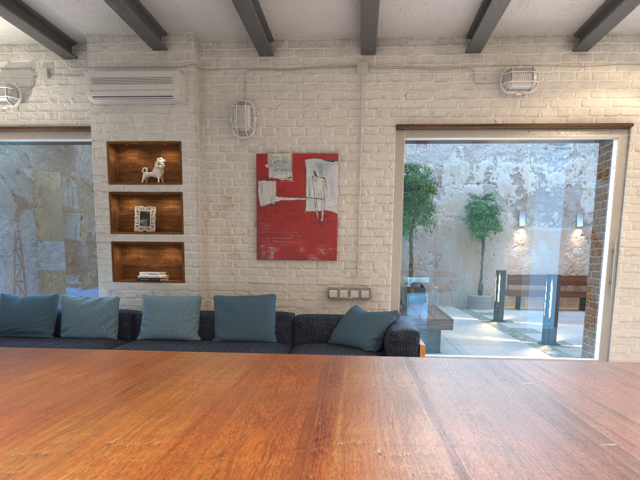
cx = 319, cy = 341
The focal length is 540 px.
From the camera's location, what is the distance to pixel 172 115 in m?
4.80

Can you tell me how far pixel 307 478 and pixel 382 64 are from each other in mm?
4988

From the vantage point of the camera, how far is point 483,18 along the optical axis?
403 centimetres

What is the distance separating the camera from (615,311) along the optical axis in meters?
4.94

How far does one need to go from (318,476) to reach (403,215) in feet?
15.6

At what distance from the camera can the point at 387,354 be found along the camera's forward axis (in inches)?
157

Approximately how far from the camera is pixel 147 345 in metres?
4.33

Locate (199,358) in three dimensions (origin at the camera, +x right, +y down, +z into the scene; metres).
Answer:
(-0.26, 0.04, 1.16)

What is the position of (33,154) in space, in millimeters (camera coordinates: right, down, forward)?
(-2743, -1795, 5215)

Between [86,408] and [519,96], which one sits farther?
[519,96]

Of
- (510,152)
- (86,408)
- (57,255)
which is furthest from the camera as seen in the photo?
(57,255)

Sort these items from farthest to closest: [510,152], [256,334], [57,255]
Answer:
[57,255] > [510,152] > [256,334]

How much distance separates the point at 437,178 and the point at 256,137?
1692 millimetres

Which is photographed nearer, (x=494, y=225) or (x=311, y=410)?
(x=311, y=410)

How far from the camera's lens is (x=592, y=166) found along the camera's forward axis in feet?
16.0

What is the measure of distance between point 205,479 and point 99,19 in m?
5.08

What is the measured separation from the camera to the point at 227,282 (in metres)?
5.17

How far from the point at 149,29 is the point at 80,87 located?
3.57ft

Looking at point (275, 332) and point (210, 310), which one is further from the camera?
point (210, 310)

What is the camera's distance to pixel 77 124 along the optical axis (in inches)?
199

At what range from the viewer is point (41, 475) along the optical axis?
0.53 m

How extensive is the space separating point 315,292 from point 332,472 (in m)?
4.61

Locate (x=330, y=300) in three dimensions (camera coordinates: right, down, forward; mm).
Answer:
(97, -382, 5122)
